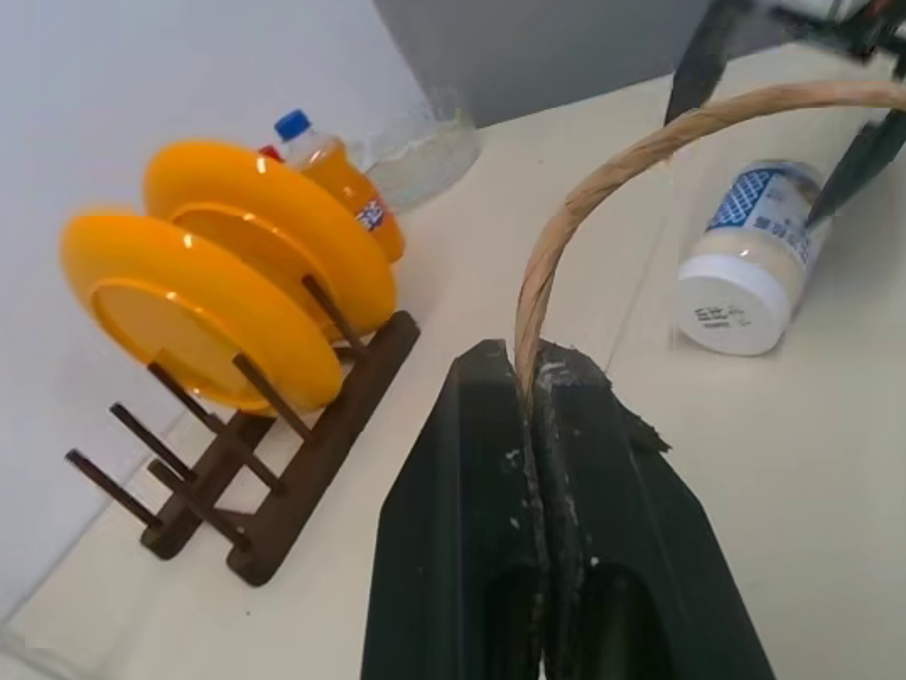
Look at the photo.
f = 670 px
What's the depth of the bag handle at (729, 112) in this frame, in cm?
8.5

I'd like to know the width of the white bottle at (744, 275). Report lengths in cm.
5.1

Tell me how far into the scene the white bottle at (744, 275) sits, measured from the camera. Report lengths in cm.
30.1

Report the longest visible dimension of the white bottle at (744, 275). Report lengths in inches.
4.2

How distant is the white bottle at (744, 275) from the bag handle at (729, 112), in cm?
23.7

